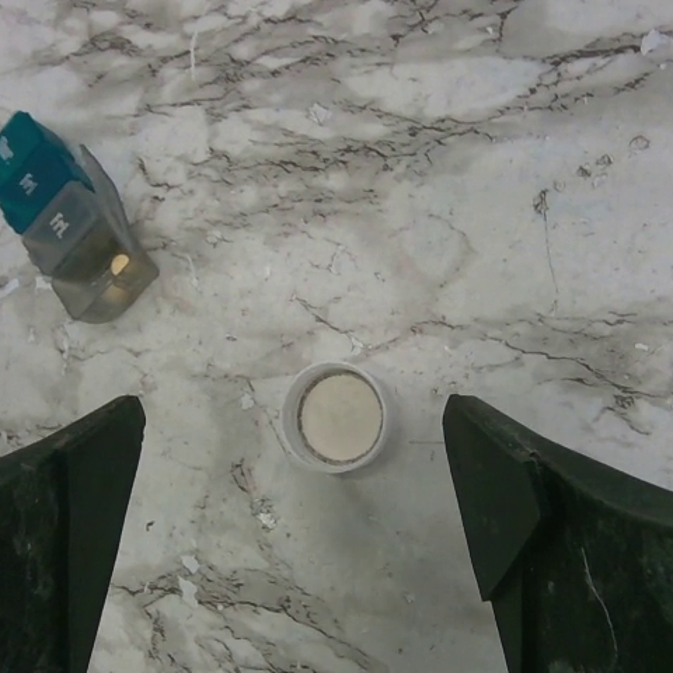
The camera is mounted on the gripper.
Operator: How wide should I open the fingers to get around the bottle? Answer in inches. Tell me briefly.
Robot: To grasp the bottle, the gripper must open about 1.9 inches.
